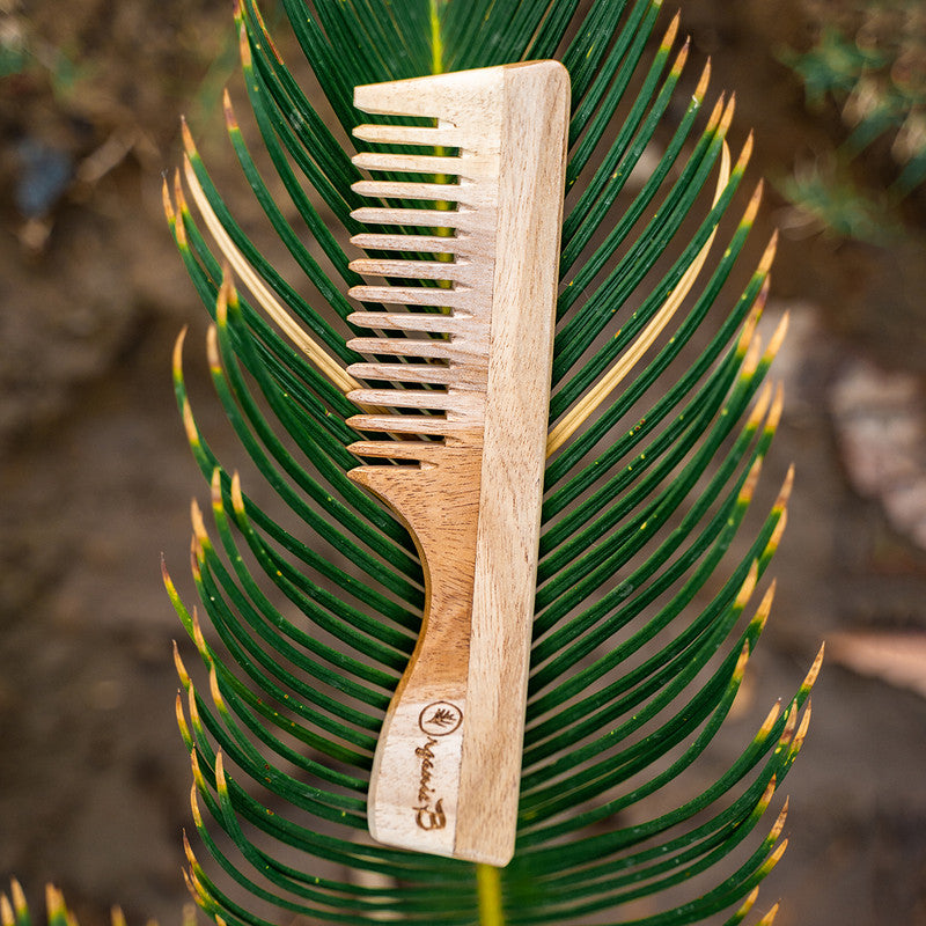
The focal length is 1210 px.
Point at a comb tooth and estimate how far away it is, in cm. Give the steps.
Pixel: (409, 322)
Endpoints: (347, 318), (465, 325)
Span in the image = sqrt((465 - 347)^2 + (325 - 318)^2) = 118 px
Real span: about 2.8 cm
Depth = focal length * real span / span in the image = 1210 * 2.8 / 118 = 28.7 cm
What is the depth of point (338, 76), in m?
0.30
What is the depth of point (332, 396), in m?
0.29
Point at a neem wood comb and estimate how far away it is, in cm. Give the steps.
Pixel: (464, 426)
Endpoints: (453, 854), (470, 73)
Span in the image = sqrt((470 - 453)^2 + (854 - 73)^2) = 781 px
Real span: about 18.5 cm
Depth = focal length * real span / span in the image = 1210 * 18.5 / 781 = 28.7 cm
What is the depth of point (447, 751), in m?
0.28
